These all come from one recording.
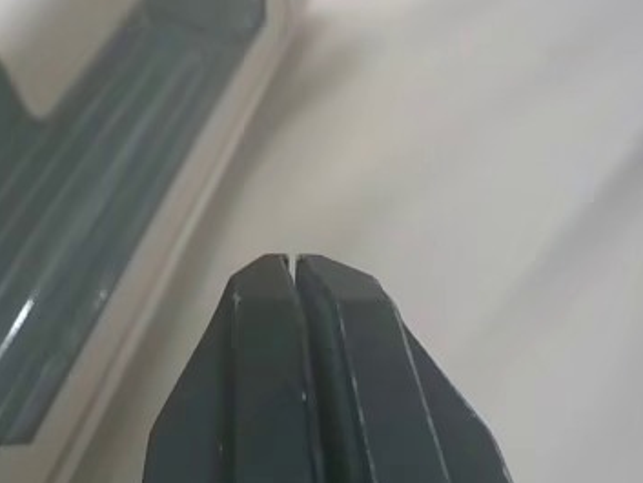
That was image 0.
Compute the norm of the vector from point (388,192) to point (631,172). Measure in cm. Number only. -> 9.3
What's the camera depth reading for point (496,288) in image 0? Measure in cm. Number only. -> 26.7
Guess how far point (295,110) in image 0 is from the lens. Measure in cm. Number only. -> 34.9
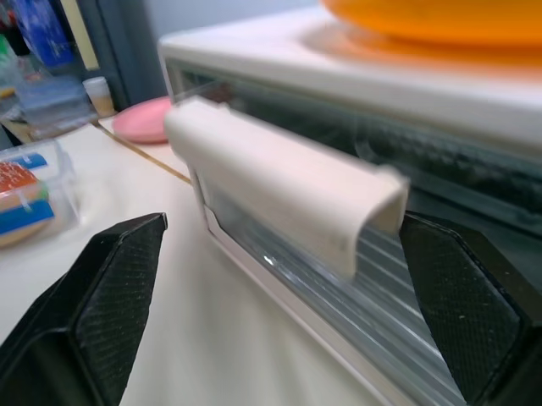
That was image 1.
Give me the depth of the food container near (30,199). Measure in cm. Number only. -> 32.3
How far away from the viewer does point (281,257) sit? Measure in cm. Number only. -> 24.5
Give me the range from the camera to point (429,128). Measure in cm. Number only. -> 9.6
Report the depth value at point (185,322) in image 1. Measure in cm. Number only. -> 24.9
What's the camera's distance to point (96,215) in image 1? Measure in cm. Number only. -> 38.3
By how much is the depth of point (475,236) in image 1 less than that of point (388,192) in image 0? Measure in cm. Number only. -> 23.3
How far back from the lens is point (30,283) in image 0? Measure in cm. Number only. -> 25.0
